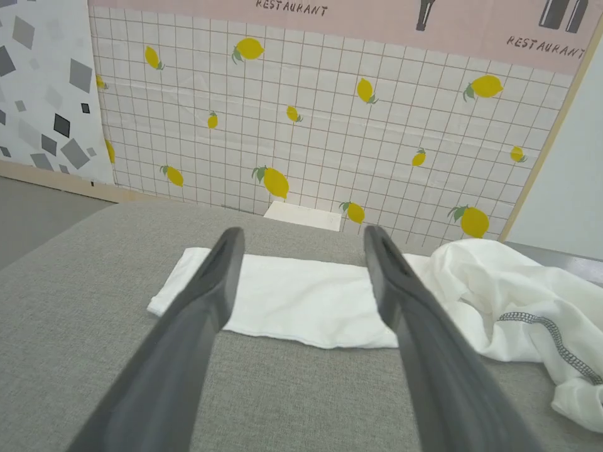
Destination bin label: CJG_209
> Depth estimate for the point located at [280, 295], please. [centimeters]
29.2
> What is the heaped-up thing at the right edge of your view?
Bunched white fabric
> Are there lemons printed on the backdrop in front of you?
Yes, the backdrop has yellow lemons printed on it.
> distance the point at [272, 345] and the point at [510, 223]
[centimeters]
88.4
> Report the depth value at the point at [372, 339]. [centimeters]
26.0
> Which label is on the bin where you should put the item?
The destination bin's label is CJG_209.
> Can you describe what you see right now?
My two dark gripper fingers are over a grey surface with white fabric on it, some lying flat and some bunched up, in front of a white grid-patterned backdrop with printed fruit.
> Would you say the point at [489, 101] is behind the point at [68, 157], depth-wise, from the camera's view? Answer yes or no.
No
